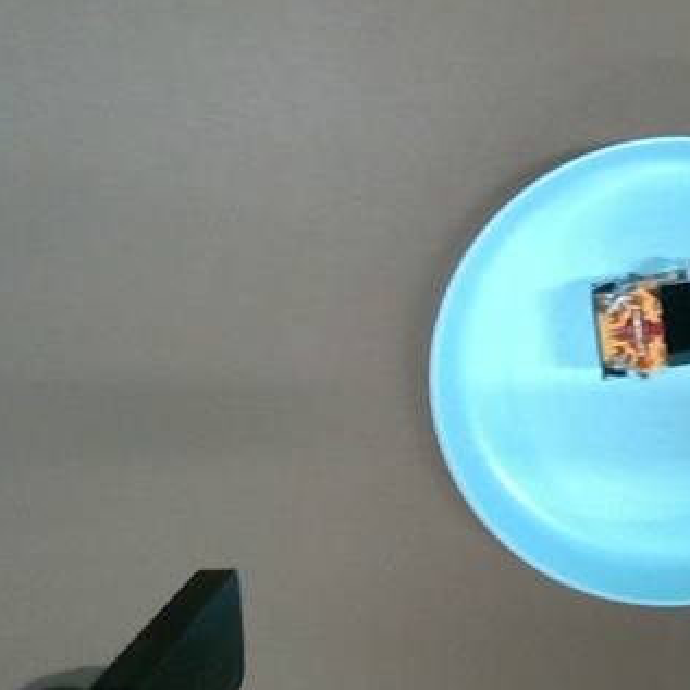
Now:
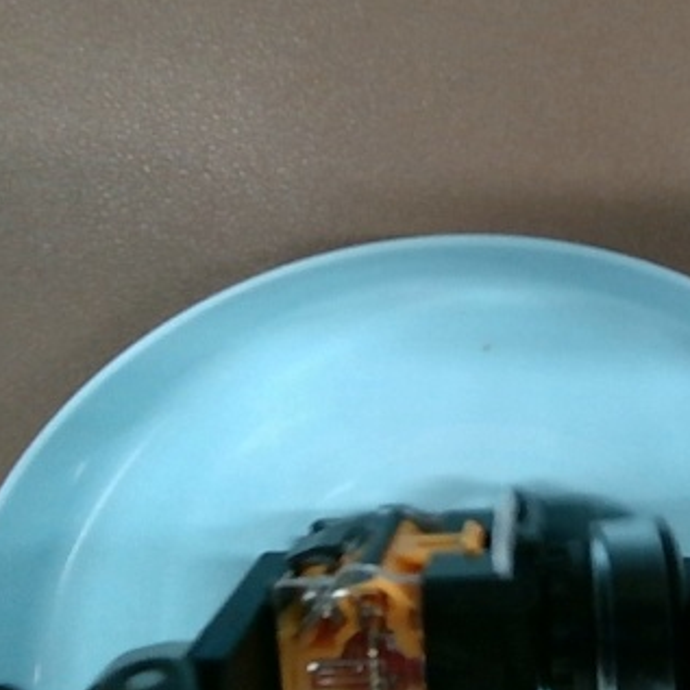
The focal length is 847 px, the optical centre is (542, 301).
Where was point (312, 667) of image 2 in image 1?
[611, 332]
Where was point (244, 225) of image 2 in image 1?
[550, 142]
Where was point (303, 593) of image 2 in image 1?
[605, 300]
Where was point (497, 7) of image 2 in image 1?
[667, 29]
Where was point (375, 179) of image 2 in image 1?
[611, 117]
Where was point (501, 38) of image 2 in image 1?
[669, 44]
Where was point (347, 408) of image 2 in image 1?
[605, 226]
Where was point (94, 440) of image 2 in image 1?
[494, 244]
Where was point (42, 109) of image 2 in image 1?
[454, 93]
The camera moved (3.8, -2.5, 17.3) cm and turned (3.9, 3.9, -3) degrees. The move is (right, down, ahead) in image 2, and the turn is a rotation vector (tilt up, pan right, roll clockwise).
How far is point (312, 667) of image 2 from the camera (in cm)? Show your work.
Same point in image 1: (611, 332)
Lens distortion: small
With the camera's turn undone = (611, 332) rotated by (-3.9, -3.9, 3) degrees = (550, 392)
Disparity in y = 392 - 667 = -275 px
Pixels from centre = 392 - 301 = 91 px
Depth = (focal length × move down - pixels from centre × move ahead) / disparity = (847 × (-2.5) - 91 × 17.3) / (-275) = (-2117.5 - 1574.3) / (-275) = -3691.8 / (-275) = 13.4 cm
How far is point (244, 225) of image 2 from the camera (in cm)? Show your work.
Same point in image 1: (550, 142)
Lens distortion: small
With the camera's turn undone = (550, 142) rotated by (-3.9, -3.9, 3) degrees = (499, 200)
Disparity in x = 499 - 244 = 255 px
Pixels from centre = 499 - 542 = -43 px
Depth = (focal length × move right - pixels from centre × move ahead) / disparity = (847 × 3.8 - (-43) × 17.3) / 255 = (3218.6 - (-743.9)) / 255 = 3962.5 / 255 = 15.5 cm
